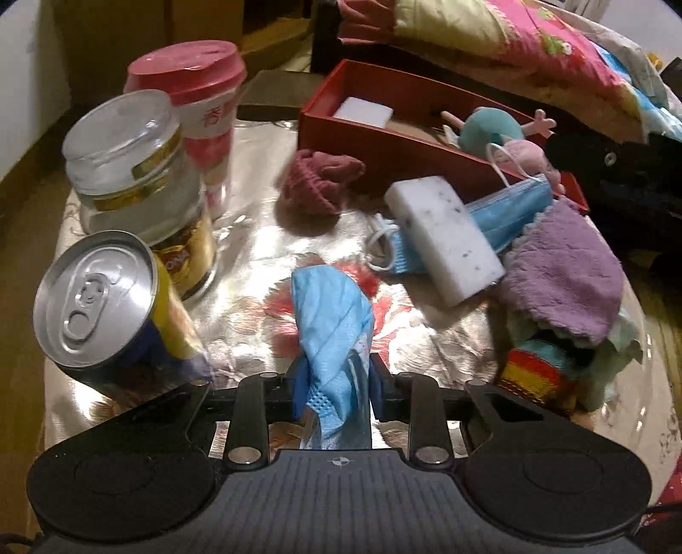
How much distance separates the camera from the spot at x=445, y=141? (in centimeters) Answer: roughly 36.4 centimetres
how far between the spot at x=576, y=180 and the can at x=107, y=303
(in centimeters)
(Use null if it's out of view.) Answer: roughly 79.5 centimetres
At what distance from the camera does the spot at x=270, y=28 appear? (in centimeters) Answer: roughly 96.6 centimetres
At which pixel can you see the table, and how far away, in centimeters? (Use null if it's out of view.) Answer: x=256, y=239, 24.2 centimetres
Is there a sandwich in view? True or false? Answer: false
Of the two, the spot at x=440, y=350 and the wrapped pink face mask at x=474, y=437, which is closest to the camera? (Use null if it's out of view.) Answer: null
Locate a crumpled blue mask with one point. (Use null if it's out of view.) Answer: x=333, y=315
